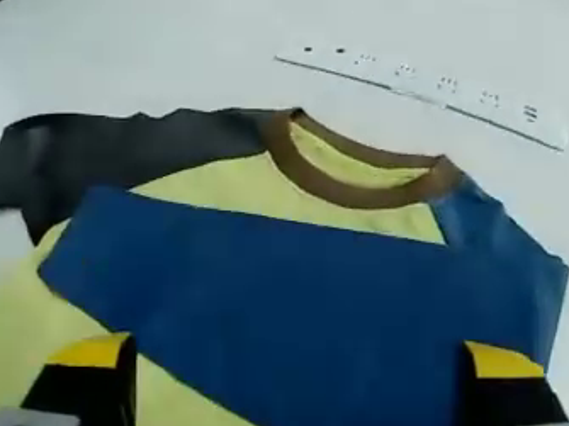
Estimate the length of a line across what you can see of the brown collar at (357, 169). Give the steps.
Real span ≈ 12.9 cm
Edge pixels: (264, 139), (438, 196)
Span in the image = sqrt((438 - 264)^2 + (196 - 139)^2) = 183 px
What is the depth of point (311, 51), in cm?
35.9
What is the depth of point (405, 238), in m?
0.20
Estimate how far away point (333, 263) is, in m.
0.19
